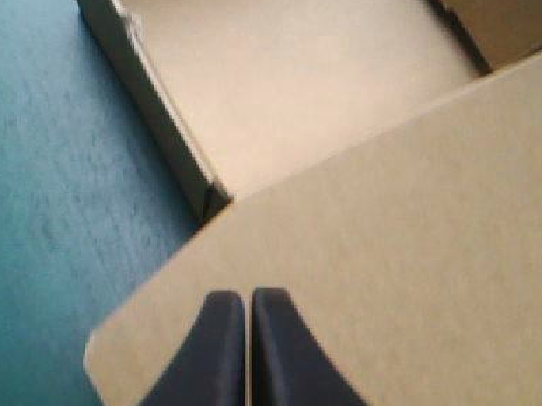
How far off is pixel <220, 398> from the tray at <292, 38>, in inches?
Roughly 16.7 in in a straight line.
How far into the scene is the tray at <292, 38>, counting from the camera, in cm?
48.3 cm, roughly.
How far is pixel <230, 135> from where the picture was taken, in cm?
45.4 cm from the camera.
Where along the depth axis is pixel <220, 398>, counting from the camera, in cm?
I'd estimate 8.4 cm.
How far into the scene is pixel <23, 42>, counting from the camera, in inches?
Estimated at 17.7 in.
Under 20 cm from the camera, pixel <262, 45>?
no
